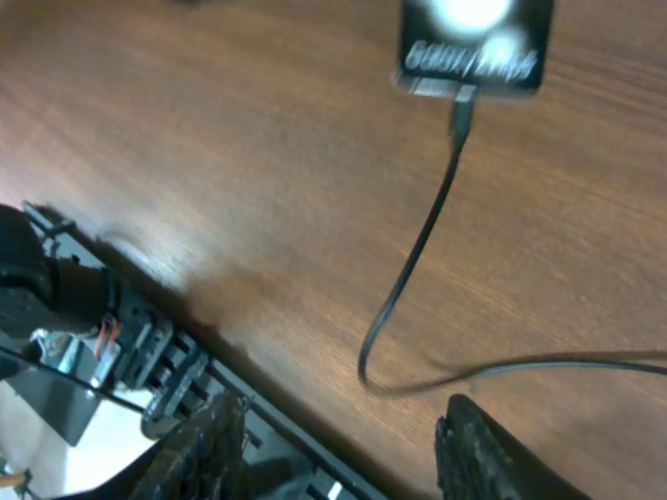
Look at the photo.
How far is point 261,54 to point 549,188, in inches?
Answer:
12.8 in.
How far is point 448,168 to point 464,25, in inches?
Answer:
6.2 in.
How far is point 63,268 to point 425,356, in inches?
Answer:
12.1 in.
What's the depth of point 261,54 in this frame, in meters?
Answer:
0.482 m.
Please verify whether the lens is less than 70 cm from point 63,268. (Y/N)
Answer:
Y.
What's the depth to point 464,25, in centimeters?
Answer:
20.5 cm.
